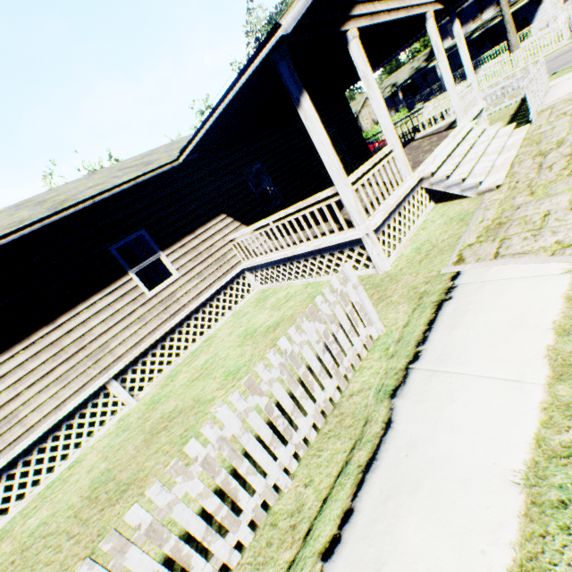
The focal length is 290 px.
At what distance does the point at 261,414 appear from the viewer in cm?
441

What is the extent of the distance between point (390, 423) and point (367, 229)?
3.78m

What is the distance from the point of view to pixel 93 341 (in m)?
6.91

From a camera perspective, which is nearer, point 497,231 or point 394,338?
point 394,338

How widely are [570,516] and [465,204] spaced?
6580mm

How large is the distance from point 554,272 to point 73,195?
9.52 metres

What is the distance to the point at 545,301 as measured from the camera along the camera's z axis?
3.26m

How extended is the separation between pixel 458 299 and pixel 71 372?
316 inches

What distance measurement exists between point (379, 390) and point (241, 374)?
3095 mm

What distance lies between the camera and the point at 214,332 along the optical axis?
873 cm

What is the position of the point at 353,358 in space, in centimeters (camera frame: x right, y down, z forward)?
(94, 102, 400)

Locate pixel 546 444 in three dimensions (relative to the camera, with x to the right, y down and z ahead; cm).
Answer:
(200, 122, 219)

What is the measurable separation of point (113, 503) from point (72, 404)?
2.97 meters

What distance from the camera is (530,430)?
7.62ft

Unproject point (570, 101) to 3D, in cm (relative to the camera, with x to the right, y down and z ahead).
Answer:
(890, -577, 894)

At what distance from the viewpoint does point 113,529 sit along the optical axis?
2.15 m

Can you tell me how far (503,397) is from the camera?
8.68 feet

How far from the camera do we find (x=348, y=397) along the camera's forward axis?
12.4ft

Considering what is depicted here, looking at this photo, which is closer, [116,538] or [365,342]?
[116,538]

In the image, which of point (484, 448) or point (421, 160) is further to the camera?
point (421, 160)

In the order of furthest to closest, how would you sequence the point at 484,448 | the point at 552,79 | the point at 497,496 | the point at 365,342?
the point at 552,79, the point at 365,342, the point at 484,448, the point at 497,496

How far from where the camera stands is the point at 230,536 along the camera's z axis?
2719 millimetres

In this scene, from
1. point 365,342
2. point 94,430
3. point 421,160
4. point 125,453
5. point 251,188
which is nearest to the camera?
point 365,342
